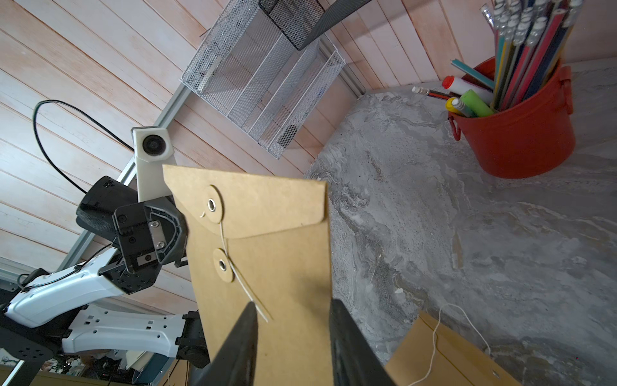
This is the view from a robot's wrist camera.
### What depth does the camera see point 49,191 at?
Relative to the camera, point 49,191 sits at a depth of 58.0 cm.

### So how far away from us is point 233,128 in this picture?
From the lens, point 233,128 is about 67.6 cm away.

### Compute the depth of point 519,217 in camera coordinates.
The distance between the lens and point 519,217 is 26.3 cm.

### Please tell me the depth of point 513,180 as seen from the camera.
Relative to the camera, point 513,180 sits at a depth of 28.6 cm.

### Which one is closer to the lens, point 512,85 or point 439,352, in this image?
When point 512,85 and point 439,352 are compared by distance to the camera, the closer is point 512,85.

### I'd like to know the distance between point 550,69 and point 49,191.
The segment joining point 550,69 and point 49,191 has a length of 98.6 cm.

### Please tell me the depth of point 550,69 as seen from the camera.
The distance from the camera to point 550,69 is 20.5 cm.

